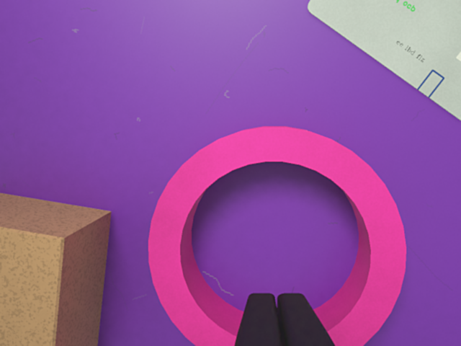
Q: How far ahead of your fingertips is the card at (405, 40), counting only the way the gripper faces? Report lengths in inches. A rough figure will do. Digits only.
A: 4
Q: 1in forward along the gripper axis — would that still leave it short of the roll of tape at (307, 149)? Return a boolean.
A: true
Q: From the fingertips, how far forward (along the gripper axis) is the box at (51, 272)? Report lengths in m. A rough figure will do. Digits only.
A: 0.04
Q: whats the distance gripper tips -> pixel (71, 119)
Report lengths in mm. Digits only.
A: 136
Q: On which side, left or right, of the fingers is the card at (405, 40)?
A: right
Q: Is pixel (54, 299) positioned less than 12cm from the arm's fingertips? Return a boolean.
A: true
